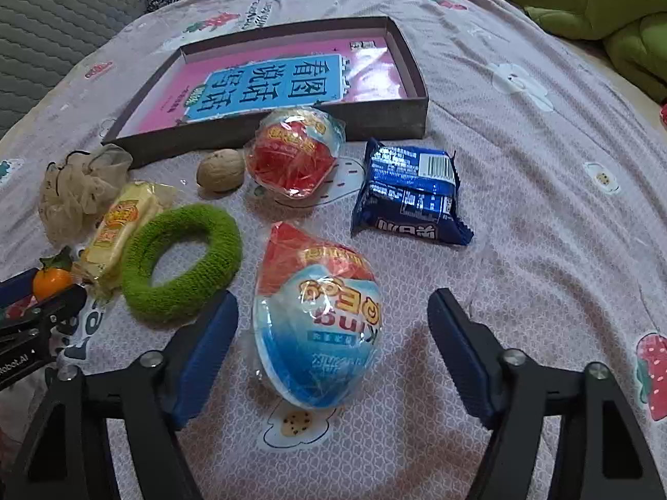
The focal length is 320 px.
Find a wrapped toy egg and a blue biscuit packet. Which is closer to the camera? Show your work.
Wrapped toy egg: at (315, 324), depth ≈ 9.7 cm
Blue biscuit packet: at (409, 190), depth ≈ 17.0 cm
Compare the depths: 9.7 < 17.0
Answer: wrapped toy egg
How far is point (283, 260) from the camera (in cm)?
11.6
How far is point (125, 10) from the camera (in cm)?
82.6
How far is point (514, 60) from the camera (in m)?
0.315
